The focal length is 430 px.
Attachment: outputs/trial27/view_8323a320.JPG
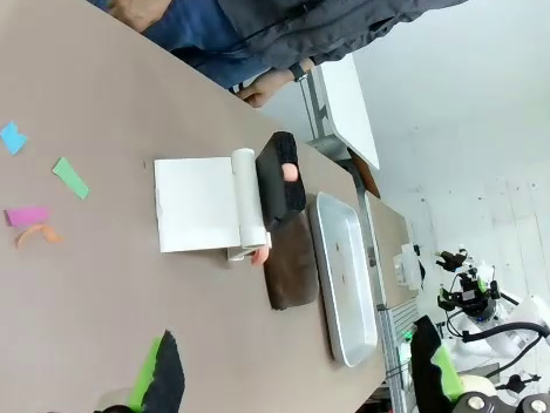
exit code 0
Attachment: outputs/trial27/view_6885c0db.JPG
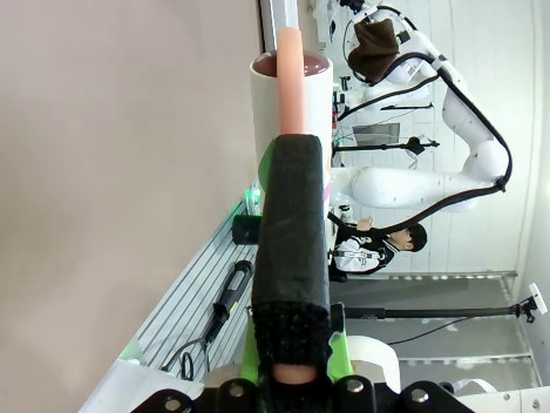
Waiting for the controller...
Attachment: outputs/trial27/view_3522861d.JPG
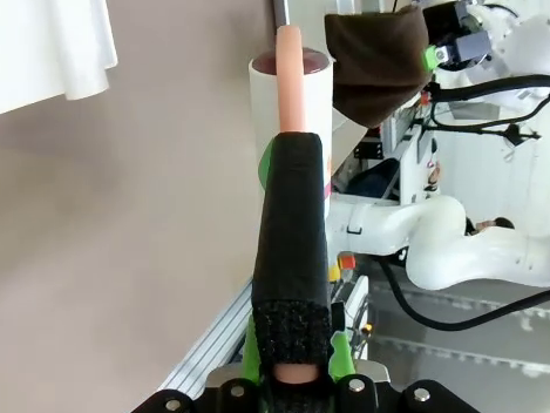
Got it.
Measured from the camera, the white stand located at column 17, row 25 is 7.8 in away.
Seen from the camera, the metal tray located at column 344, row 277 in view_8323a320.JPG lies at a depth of 37.4 in.
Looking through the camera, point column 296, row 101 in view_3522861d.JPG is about 6.4 in away.
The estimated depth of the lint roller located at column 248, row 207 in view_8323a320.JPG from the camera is 17.6 in.
